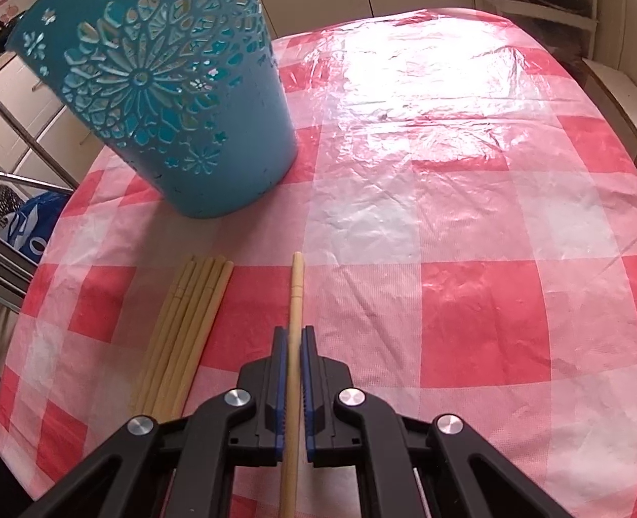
how far away is the single bamboo chopstick near (295, 287) from the camera in this shot
Measure in cm. 14.0 cm
how far away is the spot at pixel (309, 145) from the camera in this shot
Measure in cm. 19.2 cm
how far away is the spot at pixel (317, 126) from the camera in this shot
Measure in cm. 20.0 cm
how far away is the spot at pixel (412, 348) from the camera in this shot
Measure in cm. 11.5 cm
how far away is the spot at pixel (436, 361) from the camera in this shot
Measure in cm. 11.0 cm
how far away is the spot at pixel (292, 424) from the camera in this shot
Measure in cm. 10.7 cm
From the camera, how far is the spot at pixel (521, 312)? Measure in cm. 10.8 cm
